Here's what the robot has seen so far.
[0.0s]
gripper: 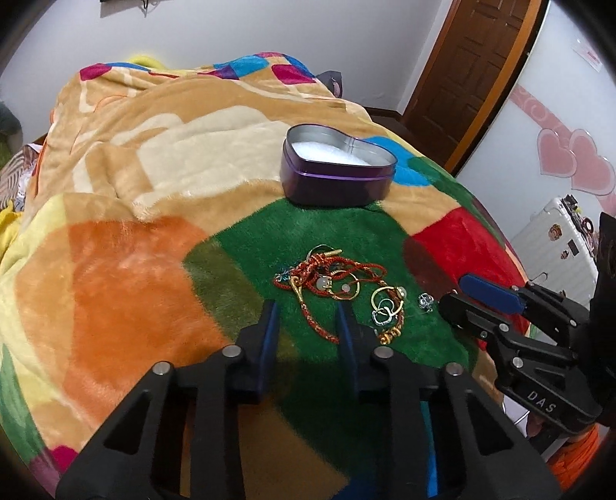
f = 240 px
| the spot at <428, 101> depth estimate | 151.9 centimeters |
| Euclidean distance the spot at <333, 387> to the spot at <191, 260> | 10.1 centimeters |
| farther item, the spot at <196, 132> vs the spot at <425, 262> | the spot at <196, 132> |
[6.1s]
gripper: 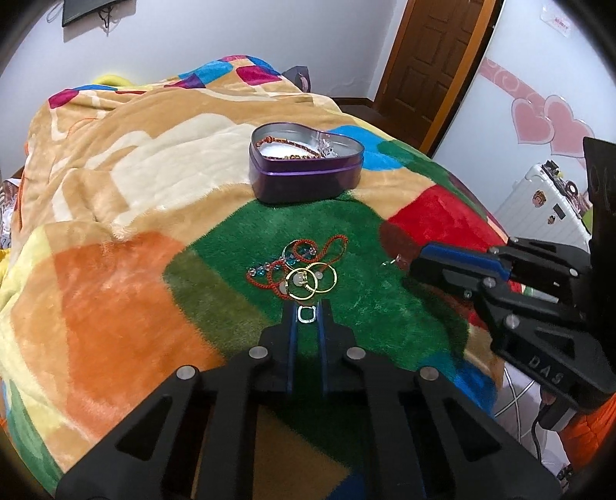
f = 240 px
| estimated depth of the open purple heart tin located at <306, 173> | 15.8 centimeters |
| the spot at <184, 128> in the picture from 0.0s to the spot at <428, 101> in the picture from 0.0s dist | 205.0 centimeters |
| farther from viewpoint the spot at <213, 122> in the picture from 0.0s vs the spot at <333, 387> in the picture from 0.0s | the spot at <213, 122> in the picture from 0.0s |
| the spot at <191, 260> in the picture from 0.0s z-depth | 12.3 centimeters |
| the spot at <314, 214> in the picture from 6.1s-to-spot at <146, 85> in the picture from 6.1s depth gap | 28.9 centimeters |
